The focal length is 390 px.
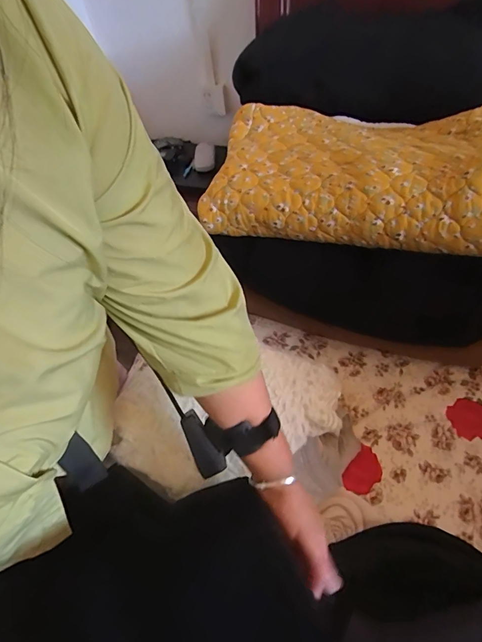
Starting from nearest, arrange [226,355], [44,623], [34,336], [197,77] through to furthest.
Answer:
[34,336]
[226,355]
[44,623]
[197,77]

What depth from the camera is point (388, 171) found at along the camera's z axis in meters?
0.53

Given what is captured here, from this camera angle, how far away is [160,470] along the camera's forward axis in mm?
536

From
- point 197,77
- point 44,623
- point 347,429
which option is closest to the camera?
point 44,623

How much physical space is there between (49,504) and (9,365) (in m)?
0.29

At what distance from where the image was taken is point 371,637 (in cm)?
40.1

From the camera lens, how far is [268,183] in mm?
598

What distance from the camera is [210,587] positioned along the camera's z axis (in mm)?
466

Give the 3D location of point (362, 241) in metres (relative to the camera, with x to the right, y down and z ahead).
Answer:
(0.182, -0.119, 0.568)

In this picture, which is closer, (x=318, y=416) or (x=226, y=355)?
(x=226, y=355)

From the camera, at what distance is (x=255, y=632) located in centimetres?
43.5

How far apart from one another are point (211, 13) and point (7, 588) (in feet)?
4.68

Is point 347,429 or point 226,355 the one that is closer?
point 226,355

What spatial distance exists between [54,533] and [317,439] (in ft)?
1.16

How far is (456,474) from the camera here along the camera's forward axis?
1.825ft

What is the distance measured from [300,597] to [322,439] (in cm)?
20.7

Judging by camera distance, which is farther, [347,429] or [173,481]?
[347,429]

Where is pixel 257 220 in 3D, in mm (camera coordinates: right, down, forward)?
(27, -159, 611)

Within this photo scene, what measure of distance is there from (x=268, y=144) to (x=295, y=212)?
17.4cm

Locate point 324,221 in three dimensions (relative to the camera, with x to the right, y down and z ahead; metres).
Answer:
(0.125, -0.148, 0.567)

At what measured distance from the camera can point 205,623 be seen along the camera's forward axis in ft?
1.46

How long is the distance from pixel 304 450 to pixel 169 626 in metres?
0.26

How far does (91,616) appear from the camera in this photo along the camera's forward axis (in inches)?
17.23
